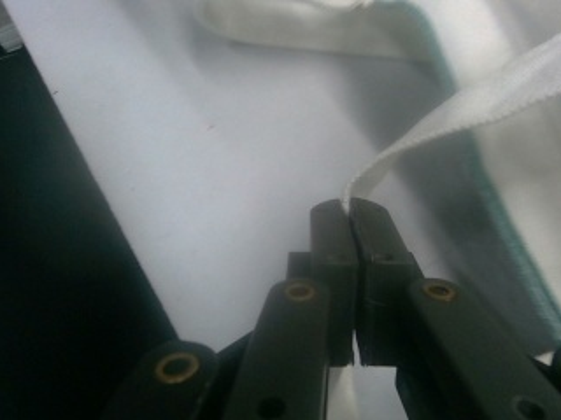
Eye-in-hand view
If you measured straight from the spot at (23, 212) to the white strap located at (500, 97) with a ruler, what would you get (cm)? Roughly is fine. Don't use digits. twenty-four centimetres
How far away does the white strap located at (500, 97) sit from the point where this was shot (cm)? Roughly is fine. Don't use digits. nine centimetres
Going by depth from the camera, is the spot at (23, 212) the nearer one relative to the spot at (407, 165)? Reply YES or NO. NO
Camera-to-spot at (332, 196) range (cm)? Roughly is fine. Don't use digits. fifteen centimetres
